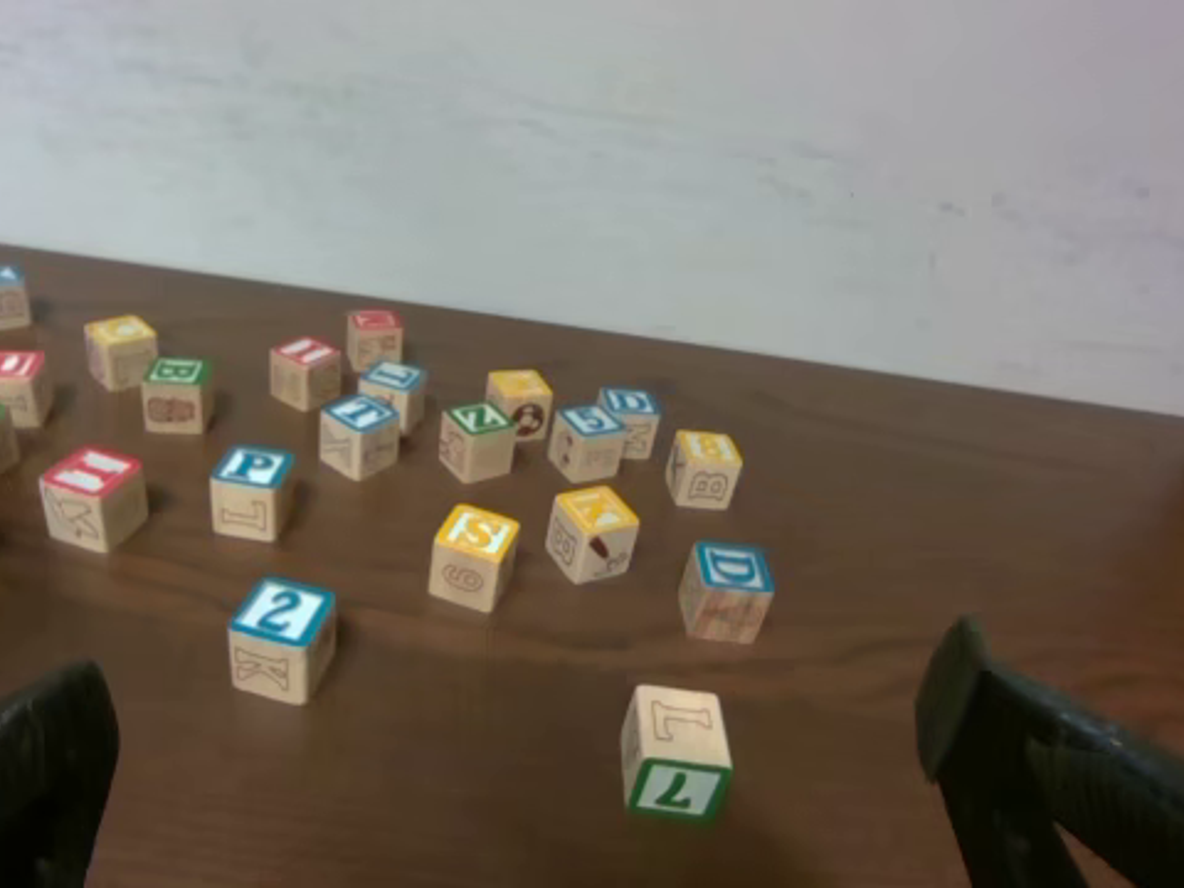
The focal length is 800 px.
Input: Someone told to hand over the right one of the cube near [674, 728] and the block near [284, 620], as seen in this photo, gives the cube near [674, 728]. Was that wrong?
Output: no
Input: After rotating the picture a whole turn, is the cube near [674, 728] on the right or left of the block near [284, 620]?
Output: right
